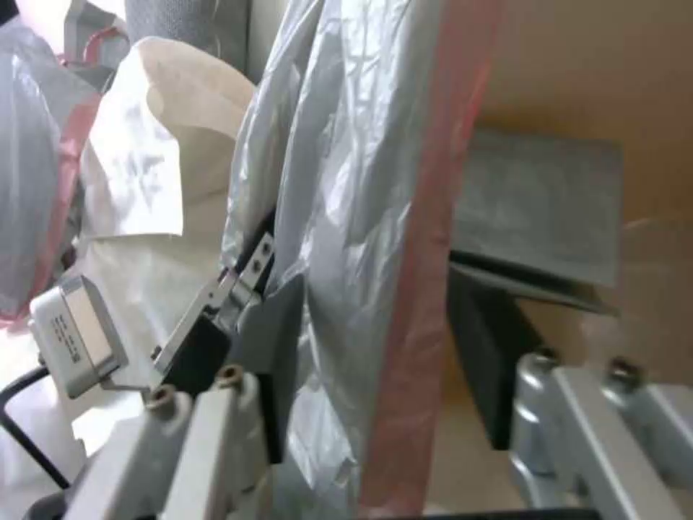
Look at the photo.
[request] From the camera, how far is the surface at (42,458)? Report lengths in centimetres.
[reply] 33.8 centimetres
[request] checking depth order, the surface at (77,125) or the surface at (660,27) nearer the camera?
[reply] The surface at (660,27)
[request] What's the depth to the surface at (670,135)? Report lengths in centimetres.
[reply] 27.8 centimetres
[request] From the camera, how far is the surface at (35,242)? Report lengths in centimetres.
[reply] 37.7 centimetres
[request] What's the depth to the surface at (104,213)? Report lengths in centimetres.
[reply] 37.9 centimetres
[request] how far away is the surface at (23,50) from the camera in this shot
Report lengths in centimetres.
[reply] 41.5 centimetres
[request] what is distance between the surface at (35,242) and the surface at (23,50)
Report lengths in centimetres.
[reply] 18.1 centimetres
